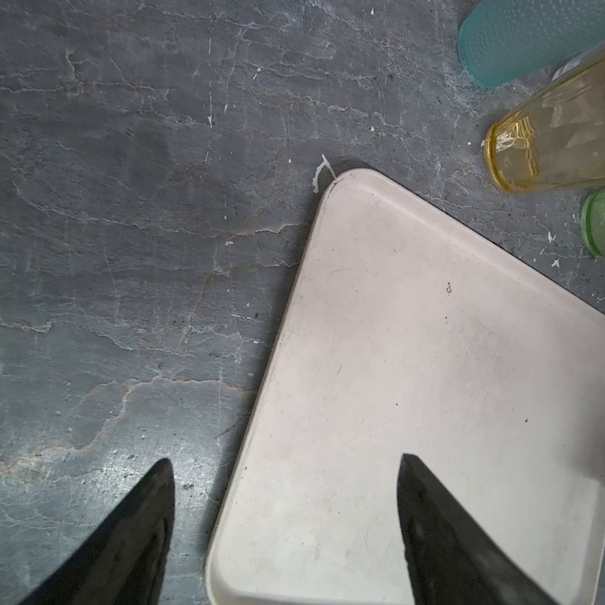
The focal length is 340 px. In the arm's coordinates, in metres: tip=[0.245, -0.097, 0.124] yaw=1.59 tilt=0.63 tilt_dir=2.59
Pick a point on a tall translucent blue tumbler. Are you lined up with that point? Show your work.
Tall translucent blue tumbler: at (515, 36)
Spot straight below the gripper: (213, 389)
Error right in the image ≈ 0.198 m
Error up in the image ≈ 0.222 m
Image right, in the arm's axes = (cos(yaw), sin(yaw)) = (cos(1.59), sin(1.59)) = (-0.019, 1.000)
Image up, in the arm's axes = (-sin(yaw), cos(yaw)) = (-1.000, -0.019)
Move = error right × image right + error up × image up = 0.198 × (-0.019, 1.000) + 0.222 × (-1.000, -0.019) = (-0.226, 0.194) m
Target = tip + move = (0.245, -0.097) + (-0.226, 0.194) = (0.019, 0.097) m
Distance to move = √((-0.226)² + 0.194²) = 0.298 m
Lined up (within 0.02 m)? 0.298 ≥ 0.02, so no
